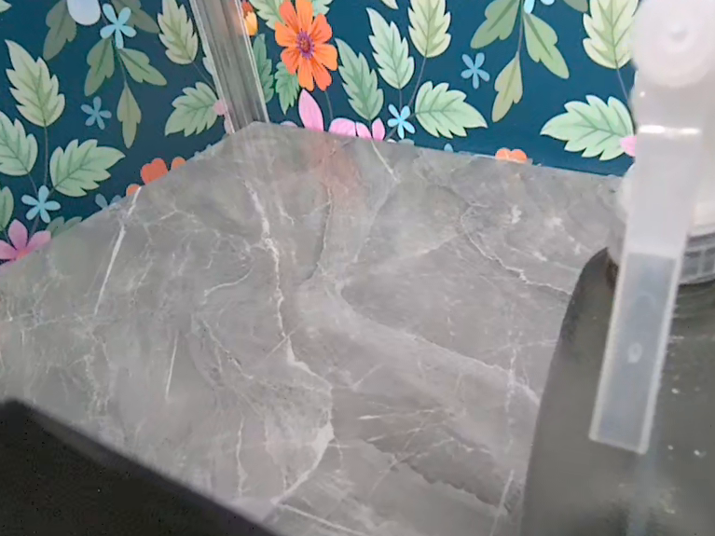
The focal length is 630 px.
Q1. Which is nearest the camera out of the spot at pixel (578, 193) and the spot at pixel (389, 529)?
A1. the spot at pixel (389, 529)

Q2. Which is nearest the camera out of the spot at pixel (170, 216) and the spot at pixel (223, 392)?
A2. the spot at pixel (223, 392)

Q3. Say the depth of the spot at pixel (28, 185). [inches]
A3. 24.5 in

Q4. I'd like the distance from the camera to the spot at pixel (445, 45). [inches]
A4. 22.5 in

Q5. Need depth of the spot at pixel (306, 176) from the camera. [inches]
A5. 23.4 in

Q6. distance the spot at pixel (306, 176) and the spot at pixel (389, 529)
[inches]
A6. 14.9 in

